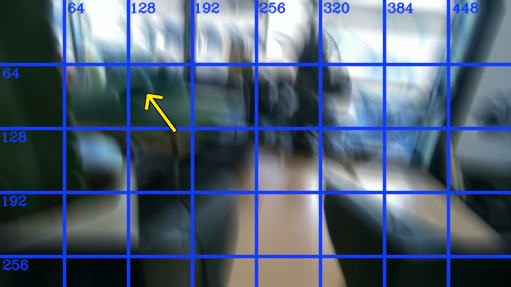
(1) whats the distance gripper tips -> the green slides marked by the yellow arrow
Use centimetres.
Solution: approx. 35.3cm
